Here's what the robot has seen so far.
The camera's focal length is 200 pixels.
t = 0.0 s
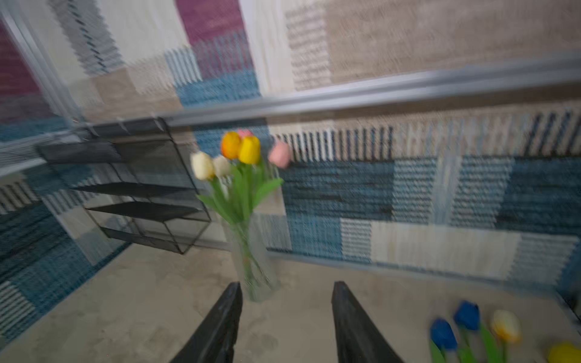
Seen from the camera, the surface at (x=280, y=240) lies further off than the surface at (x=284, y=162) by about 9.1 inches.
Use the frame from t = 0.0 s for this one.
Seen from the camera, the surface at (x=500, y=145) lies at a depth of 12.9 inches.
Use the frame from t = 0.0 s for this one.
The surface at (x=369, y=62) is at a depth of 13.1 inches.
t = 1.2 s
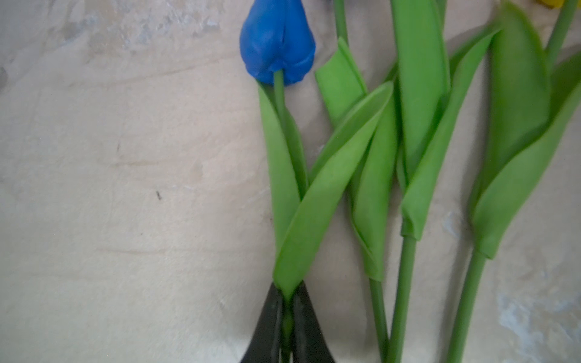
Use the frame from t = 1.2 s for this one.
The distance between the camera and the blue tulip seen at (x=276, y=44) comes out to 3.3 inches.
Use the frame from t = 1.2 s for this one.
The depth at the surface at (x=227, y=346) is 3.9 inches.
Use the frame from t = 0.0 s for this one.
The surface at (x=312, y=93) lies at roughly 13.3 inches from the camera.
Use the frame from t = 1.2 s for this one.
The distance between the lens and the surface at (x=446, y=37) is 4.2 inches.
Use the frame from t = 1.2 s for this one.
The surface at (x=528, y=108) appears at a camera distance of 3.4 inches.
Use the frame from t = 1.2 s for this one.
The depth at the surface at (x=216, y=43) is 4.6 inches.
